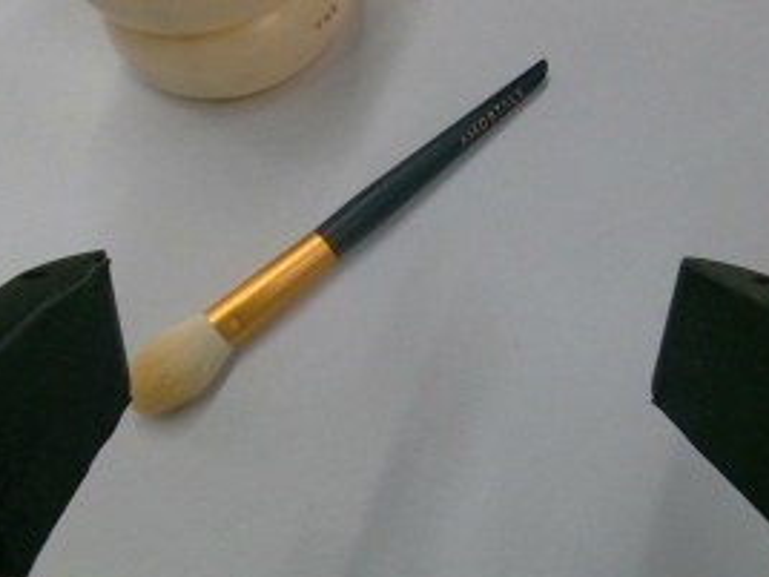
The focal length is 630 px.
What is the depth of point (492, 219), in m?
0.211
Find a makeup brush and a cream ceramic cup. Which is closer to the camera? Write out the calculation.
Makeup brush: pixel (179, 360), depth ≈ 19.8 cm
Cream ceramic cup: pixel (228, 64), depth ≈ 22.5 cm
Compare the depths: 19.8 < 22.5
Closer to the camera: makeup brush
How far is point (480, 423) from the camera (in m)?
0.190
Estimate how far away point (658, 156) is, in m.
0.208
